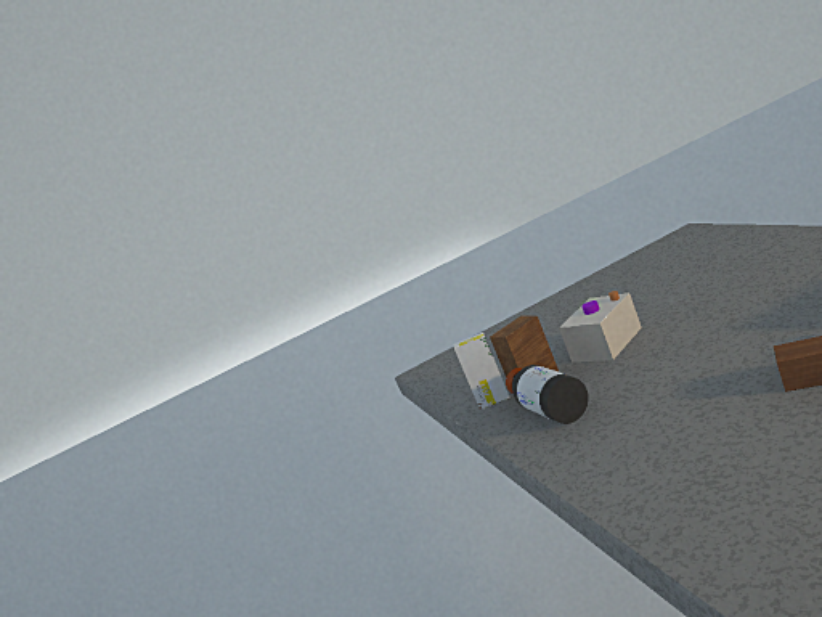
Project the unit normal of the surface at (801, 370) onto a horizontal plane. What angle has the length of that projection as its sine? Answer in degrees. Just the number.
90
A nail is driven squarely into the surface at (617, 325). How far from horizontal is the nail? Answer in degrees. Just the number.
0
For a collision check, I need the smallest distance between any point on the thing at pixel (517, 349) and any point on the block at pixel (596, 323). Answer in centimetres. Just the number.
2.2
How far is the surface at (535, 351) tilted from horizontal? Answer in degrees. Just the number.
90
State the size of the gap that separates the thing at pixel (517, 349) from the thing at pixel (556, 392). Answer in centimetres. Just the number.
0.6
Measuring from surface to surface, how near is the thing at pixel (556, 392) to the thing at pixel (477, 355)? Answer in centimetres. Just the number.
2.2
